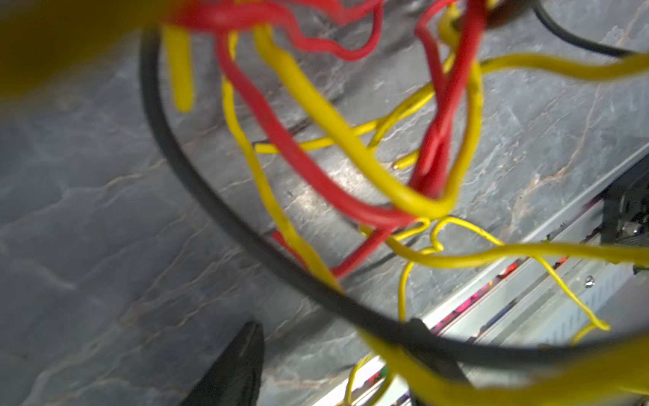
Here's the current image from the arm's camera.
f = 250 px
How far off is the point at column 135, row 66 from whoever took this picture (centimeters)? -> The camera is 6.5 cm from the point at column 135, row 66.
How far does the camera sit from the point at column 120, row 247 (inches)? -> Depth: 3.0 in.
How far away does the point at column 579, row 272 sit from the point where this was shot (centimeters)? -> I'd say 20.1 cm.
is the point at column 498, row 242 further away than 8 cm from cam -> Yes.
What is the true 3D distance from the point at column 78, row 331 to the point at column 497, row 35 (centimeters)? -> Close to 18.3 cm.
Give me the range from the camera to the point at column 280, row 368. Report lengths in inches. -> Close to 4.3 in.
